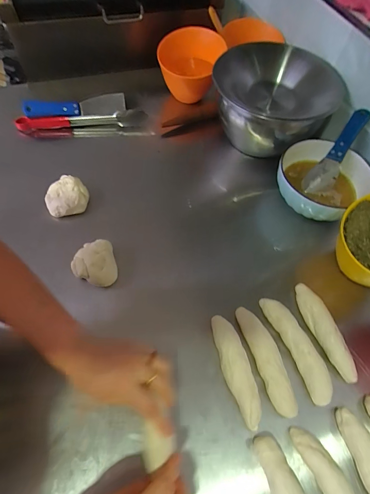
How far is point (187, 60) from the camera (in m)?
0.685
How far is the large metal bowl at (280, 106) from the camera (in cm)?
66.6
